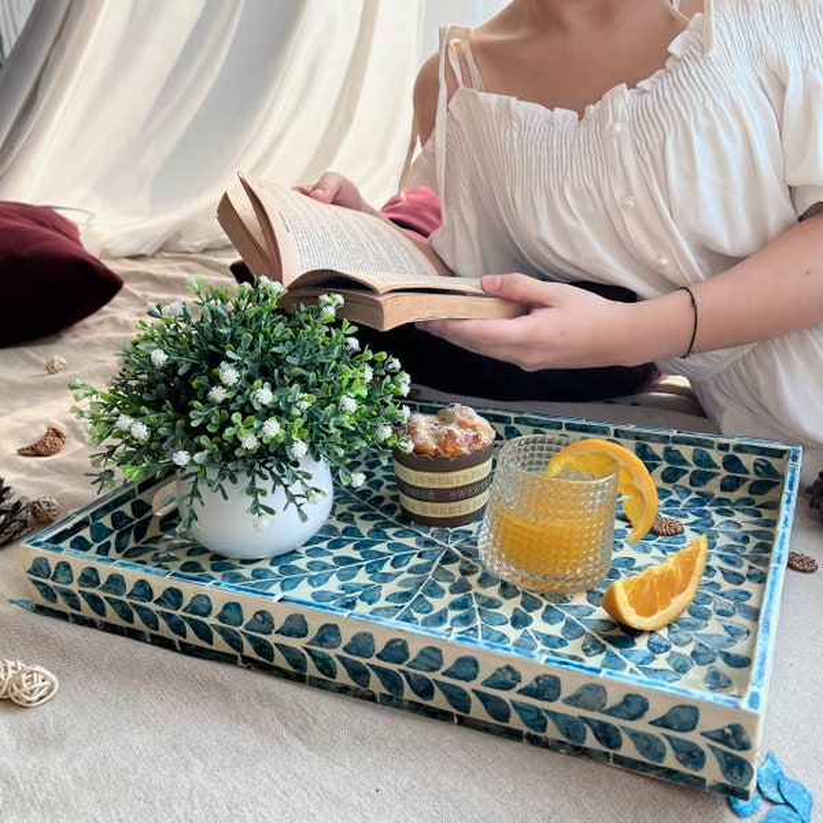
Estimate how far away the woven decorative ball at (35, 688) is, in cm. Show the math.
Endpoints: (7, 685), (59, 685)
Real size ≈ 3.7 cm
Size in pixels = 59 - 7 = 52 px
Focal length ≈ 890 px
Depth = focal length * real size / size in pixels = 890 * 3.7 / 52 = 63.3 cm
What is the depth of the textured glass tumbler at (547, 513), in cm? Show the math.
Endpoints: (546, 434), (546, 593)
Real size ≈ 12.2 cm
Size in pixels = 593 - 434 = 159 px
Depth = focal length * real size / size in pixels = 890 * 12.2 / 159 = 68.3 cm
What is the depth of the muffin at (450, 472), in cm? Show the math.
Endpoints: (451, 404), (450, 527)
Real size ≈ 10.8 cm
Size in pixels = sqrt((451 - 450)^2 + (527 - 404)^2) = 123 px
Depth = focal length * real size / size in pixels = 890 * 10.8 / 123 = 78.1 cm
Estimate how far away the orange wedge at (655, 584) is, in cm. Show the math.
Endpoints: (602, 605), (707, 548)
Real size ≈ 8.7 cm
Size in pixels = sqrt((707 - 602)^2 + (605 - 548)^2) = 119 px
Depth = focal length * real size / size in pixels = 890 * 8.7 / 119 = 65.1 cm
